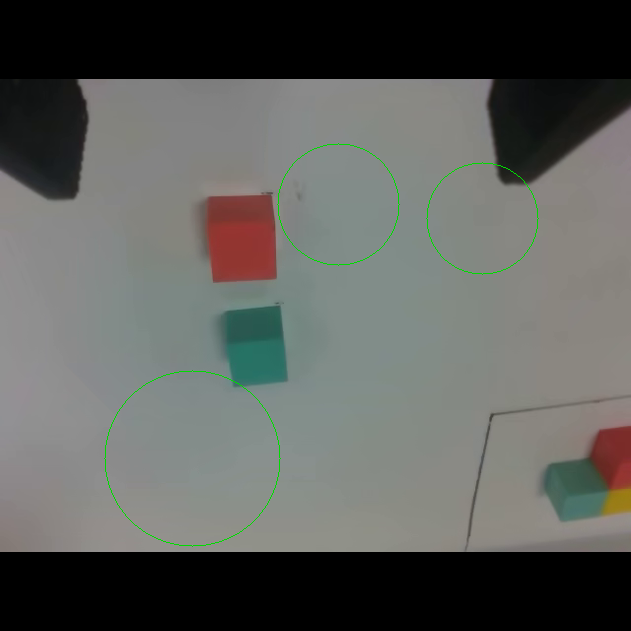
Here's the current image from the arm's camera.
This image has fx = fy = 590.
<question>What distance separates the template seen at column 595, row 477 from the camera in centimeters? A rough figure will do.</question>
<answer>The template seen at column 595, row 477 sits about 54 cm away.</answer>
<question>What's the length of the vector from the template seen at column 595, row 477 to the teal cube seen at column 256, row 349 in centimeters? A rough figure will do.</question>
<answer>Around 35 cm, point to point.</answer>
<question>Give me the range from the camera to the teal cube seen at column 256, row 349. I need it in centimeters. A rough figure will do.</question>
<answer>39 cm.</answer>
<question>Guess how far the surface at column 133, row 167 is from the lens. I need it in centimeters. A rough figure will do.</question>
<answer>Roughly 34 cm.</answer>
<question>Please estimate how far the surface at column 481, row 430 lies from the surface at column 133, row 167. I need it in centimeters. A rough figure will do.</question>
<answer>Best guess: 37 cm.</answer>
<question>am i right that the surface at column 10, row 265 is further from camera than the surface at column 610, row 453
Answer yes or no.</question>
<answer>no</answer>
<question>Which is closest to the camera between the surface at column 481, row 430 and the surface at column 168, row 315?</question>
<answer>Should be the surface at column 168, row 315.</answer>
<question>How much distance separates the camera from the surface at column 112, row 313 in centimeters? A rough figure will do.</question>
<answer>It's 40 cm away.</answer>
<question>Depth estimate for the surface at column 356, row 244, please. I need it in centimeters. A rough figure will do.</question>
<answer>It's about 40 cm away.</answer>
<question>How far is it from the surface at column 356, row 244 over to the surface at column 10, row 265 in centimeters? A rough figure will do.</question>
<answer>They're about 22 cm apart.</answer>
